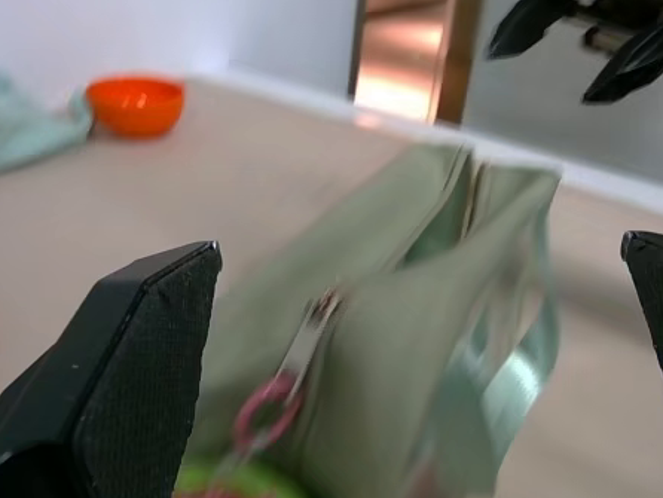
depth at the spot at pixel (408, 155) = 284mm.
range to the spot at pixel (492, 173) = 283mm.
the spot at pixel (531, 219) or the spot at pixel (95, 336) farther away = The spot at pixel (531, 219).
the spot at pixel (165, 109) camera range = 654mm.
